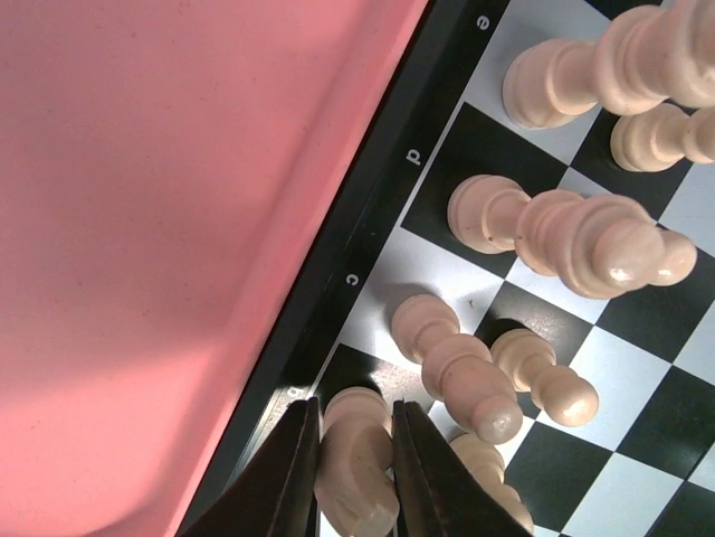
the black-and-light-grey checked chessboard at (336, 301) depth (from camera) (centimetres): 10.4
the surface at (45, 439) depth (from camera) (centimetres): 11.2
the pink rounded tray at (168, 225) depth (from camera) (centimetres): 10.5
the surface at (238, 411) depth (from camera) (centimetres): 10.7
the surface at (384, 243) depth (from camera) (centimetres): 10.2
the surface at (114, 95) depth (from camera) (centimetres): 9.6
